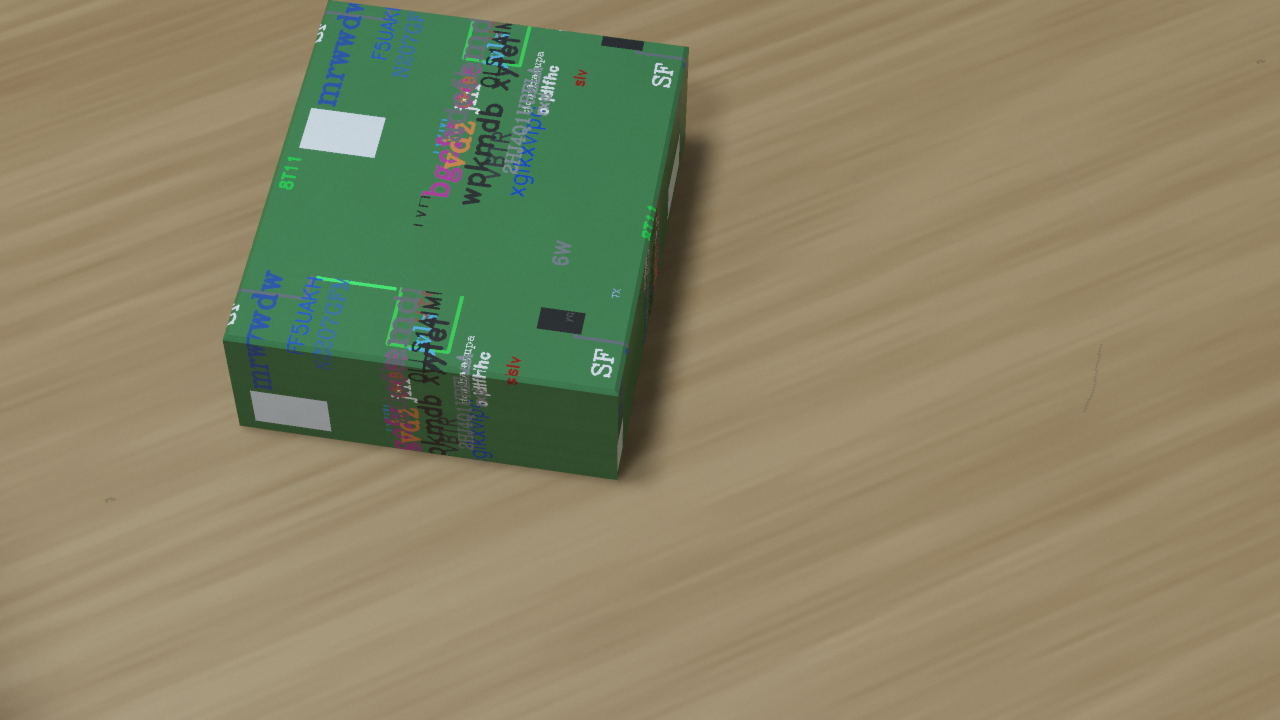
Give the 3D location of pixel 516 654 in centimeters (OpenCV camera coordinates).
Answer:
(-2.2, 5.2, 46.7)

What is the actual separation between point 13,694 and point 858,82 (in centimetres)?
21.0

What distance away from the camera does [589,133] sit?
49.8cm

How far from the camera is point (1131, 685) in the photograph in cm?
46.5

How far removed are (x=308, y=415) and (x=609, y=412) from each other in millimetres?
58

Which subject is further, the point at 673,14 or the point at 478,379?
the point at 673,14

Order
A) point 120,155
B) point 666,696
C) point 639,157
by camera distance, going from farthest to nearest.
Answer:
point 120,155 → point 639,157 → point 666,696

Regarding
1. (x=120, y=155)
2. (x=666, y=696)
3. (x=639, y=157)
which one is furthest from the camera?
(x=120, y=155)

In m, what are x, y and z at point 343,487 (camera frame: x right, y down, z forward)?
(-0.055, 0.023, 0.487)

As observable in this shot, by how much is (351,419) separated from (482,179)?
51mm

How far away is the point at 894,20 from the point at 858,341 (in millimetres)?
83

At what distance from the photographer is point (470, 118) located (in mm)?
500

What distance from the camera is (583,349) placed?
0.469 m

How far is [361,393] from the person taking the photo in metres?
0.477

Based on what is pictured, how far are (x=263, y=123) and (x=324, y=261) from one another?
0.218ft

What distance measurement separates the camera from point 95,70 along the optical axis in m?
0.544

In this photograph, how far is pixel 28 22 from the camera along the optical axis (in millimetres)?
551

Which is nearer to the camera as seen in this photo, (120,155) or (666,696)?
(666,696)

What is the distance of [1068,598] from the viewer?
18.71 inches

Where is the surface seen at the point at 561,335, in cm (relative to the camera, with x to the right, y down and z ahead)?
(-1.4, -0.4, 47.1)

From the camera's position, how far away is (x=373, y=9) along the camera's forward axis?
20.28 inches
